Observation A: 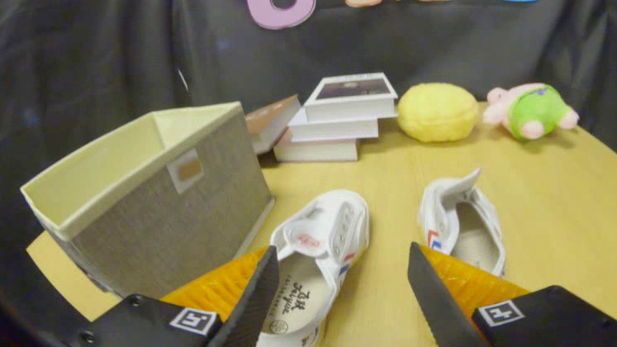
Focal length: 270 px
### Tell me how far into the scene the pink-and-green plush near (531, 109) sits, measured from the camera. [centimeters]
35.1 cm.

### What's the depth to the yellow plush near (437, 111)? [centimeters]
43.9 cm.

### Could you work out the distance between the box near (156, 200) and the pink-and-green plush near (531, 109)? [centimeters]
56.8 cm.

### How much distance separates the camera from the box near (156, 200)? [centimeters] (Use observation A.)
21.2 cm.

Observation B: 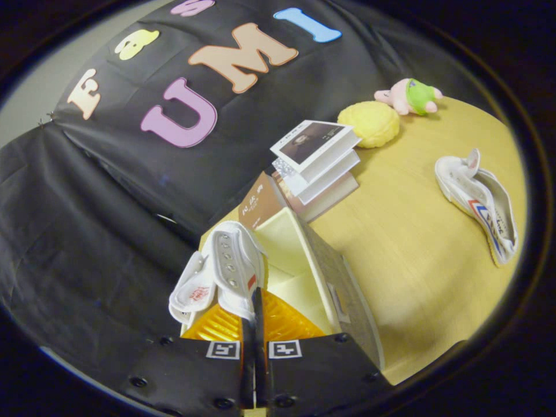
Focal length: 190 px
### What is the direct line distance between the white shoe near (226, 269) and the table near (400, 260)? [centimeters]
26.0 cm.

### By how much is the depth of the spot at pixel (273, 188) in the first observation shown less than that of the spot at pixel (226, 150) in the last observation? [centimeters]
35.3 cm.

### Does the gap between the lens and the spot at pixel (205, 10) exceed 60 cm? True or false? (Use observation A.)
True.

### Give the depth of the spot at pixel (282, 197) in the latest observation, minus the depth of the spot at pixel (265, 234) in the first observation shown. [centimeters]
11.2 cm.

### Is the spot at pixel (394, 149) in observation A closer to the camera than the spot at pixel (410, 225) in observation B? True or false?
False.

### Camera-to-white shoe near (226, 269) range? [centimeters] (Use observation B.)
12.4 cm.

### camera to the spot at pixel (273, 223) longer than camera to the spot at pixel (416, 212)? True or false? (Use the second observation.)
False.

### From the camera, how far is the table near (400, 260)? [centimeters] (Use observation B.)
24.0 cm.

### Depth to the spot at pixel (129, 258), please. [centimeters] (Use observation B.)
59.1 cm.

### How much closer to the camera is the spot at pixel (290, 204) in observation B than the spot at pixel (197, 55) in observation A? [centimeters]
53.7 cm.

